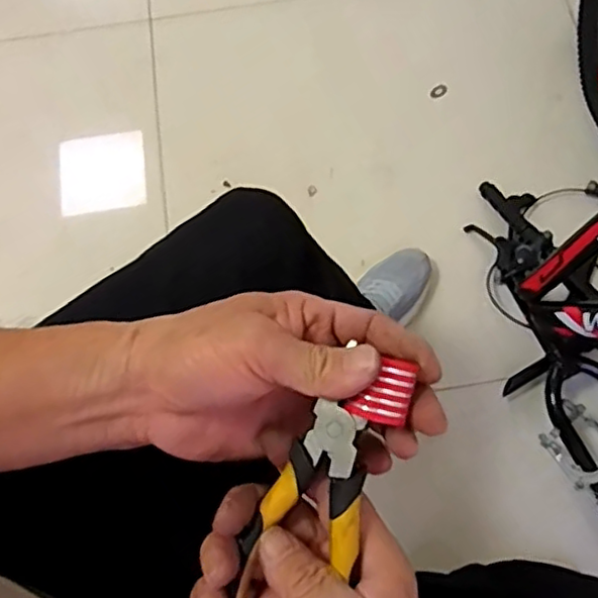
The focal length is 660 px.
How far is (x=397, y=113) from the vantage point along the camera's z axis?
3.793ft

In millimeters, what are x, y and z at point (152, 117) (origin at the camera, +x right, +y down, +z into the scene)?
(-267, -335, 1240)

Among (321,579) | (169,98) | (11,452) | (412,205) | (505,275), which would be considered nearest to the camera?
(321,579)

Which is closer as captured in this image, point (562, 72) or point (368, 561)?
point (368, 561)

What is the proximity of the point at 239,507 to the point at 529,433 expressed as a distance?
76.1 cm

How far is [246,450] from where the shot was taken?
0.342 meters

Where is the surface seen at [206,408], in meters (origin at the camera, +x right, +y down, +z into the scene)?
(-0.042, 0.051, 0.317)

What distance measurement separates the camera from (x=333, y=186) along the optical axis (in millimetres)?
1139

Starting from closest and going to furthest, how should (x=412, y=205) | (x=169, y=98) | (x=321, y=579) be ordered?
(x=321, y=579)
(x=412, y=205)
(x=169, y=98)

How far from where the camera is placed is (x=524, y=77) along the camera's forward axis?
3.852 feet

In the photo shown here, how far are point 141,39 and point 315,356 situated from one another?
1.125m

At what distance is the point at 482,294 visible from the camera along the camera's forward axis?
3.482ft

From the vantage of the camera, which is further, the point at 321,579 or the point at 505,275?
the point at 505,275

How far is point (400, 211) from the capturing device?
44.14 inches

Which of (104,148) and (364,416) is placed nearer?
(364,416)

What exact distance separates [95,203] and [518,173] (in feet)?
2.549

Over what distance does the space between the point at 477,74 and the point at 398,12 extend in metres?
0.185

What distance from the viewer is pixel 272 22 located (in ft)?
4.015

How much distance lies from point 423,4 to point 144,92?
545mm

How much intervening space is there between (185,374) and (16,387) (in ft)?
0.255

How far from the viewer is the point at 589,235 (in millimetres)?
778

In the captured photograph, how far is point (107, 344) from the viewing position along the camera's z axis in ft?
1.078

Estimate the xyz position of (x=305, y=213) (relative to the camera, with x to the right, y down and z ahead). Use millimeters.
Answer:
(14, -147, 1134)
